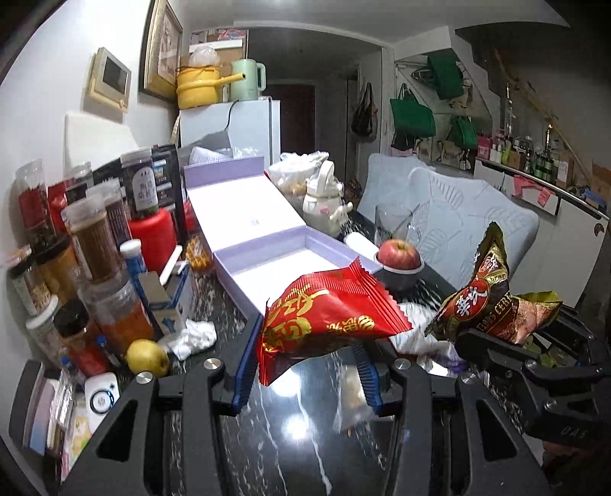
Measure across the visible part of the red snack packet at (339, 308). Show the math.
Real span ≈ 5.7 cm
Edges: (259, 340), (387, 290)
Span in pixels = √((387 - 259)² + (340 - 290)²) = 137 px
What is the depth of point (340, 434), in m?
0.195
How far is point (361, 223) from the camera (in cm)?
70.8
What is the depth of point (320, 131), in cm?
353.0
